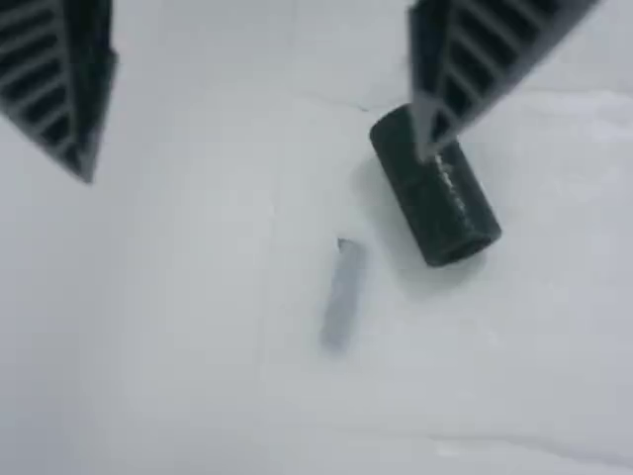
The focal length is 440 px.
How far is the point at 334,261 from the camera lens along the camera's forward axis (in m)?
0.215

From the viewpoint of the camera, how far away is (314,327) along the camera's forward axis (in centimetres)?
21.9

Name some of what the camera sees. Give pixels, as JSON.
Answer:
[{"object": "black sleeve", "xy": [435, 198]}]
